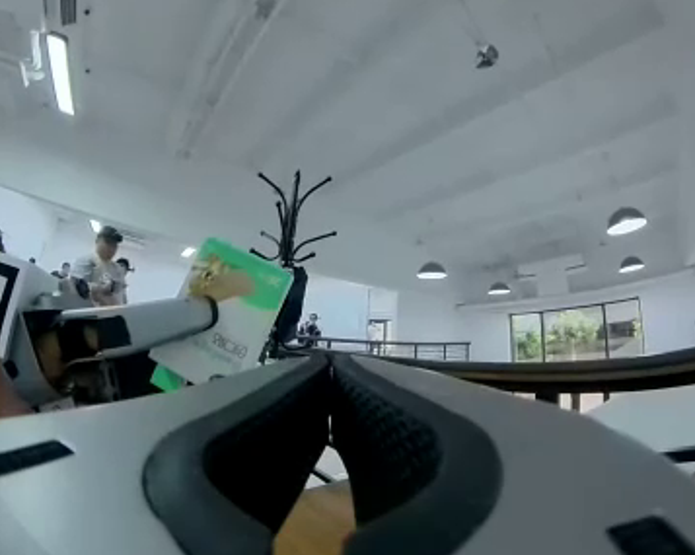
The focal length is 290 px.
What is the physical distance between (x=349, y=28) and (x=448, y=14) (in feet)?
3.434

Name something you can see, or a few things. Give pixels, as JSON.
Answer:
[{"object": "box", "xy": [226, 304]}]

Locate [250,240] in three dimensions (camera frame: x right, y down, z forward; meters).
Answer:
(-1.878, -0.673, 5.483)

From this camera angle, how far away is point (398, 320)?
742.8 centimetres

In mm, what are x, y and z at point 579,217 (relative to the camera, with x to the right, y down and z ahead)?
(5223, -1099, 5659)

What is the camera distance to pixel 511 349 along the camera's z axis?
858.9cm

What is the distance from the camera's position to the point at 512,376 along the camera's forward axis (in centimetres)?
75.1

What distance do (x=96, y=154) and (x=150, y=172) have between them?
1068 millimetres

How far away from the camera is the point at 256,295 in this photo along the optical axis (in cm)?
22.4

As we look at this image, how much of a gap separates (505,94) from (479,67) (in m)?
1.677

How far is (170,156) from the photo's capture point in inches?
174.48

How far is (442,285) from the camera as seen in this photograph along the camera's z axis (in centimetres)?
791.5

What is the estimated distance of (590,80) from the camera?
2.597 metres

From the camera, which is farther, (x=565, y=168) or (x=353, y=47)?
(x=565, y=168)

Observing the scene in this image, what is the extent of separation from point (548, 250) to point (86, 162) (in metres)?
10.372

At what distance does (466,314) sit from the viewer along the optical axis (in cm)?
823.2

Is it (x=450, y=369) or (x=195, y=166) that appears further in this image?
(x=195, y=166)

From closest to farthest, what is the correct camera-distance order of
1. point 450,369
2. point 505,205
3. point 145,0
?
point 450,369
point 145,0
point 505,205
